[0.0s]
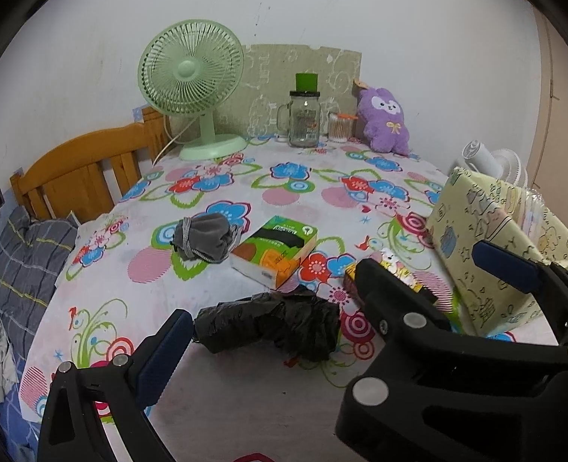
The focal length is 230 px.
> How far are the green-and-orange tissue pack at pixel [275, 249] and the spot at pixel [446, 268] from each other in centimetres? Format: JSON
{"answer_cm": 19.3}
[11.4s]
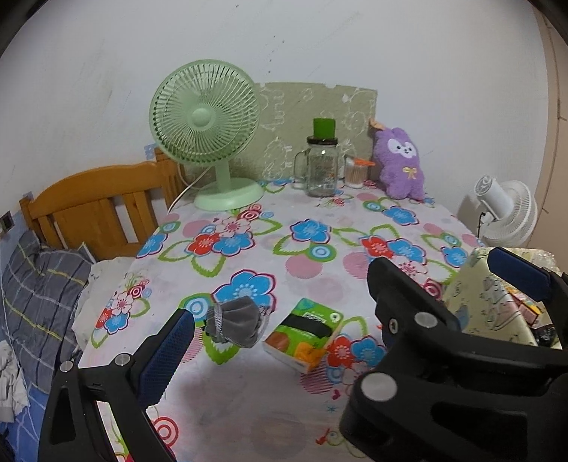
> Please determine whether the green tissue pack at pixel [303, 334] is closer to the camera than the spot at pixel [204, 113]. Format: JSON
{"answer": true}
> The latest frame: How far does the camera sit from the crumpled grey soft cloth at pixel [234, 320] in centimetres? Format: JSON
{"answer_cm": 21.2}
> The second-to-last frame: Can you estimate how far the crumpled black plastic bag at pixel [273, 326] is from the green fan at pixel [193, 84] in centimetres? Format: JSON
{"answer_cm": 43.5}
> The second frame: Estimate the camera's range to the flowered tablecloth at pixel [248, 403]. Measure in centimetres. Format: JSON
{"answer_cm": 16.5}
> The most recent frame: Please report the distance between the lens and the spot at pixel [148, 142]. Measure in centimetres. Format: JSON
{"answer_cm": 56.7}
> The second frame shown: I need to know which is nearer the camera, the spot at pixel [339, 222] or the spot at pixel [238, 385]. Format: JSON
{"answer": "spot at pixel [238, 385]"}
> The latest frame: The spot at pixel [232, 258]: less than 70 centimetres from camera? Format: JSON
{"answer": true}
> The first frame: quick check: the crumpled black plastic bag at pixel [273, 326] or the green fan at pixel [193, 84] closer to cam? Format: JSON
{"answer": "crumpled black plastic bag"}
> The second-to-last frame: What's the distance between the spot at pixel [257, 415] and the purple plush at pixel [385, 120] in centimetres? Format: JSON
{"answer_cm": 63.8}
